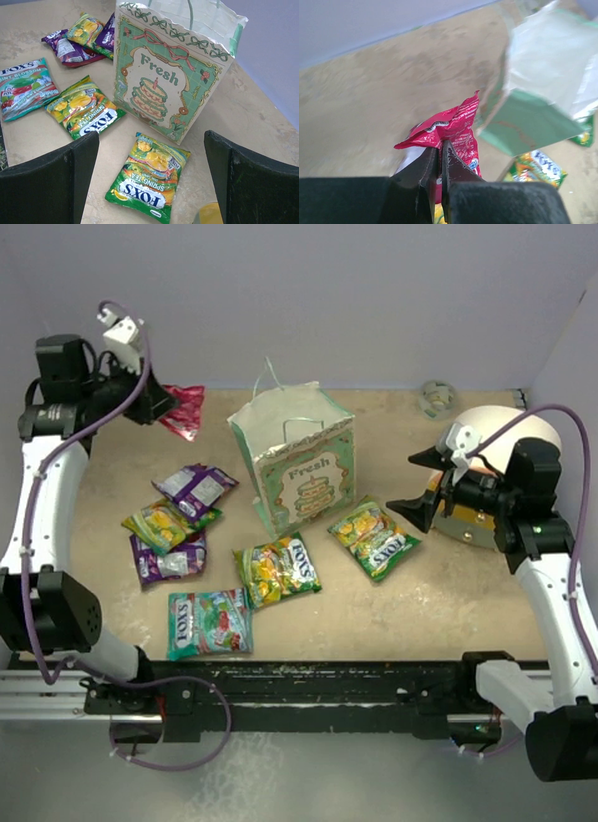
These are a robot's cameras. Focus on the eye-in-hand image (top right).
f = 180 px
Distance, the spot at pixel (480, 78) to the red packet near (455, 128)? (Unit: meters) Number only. 0.401
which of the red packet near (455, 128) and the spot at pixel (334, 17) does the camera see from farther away spot at pixel (334, 17)
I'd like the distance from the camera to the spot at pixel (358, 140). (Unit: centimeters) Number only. 40.7
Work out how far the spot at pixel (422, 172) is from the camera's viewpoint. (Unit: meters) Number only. 0.083
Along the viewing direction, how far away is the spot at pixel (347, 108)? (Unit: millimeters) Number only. 423
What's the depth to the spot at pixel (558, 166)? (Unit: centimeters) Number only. 46.4
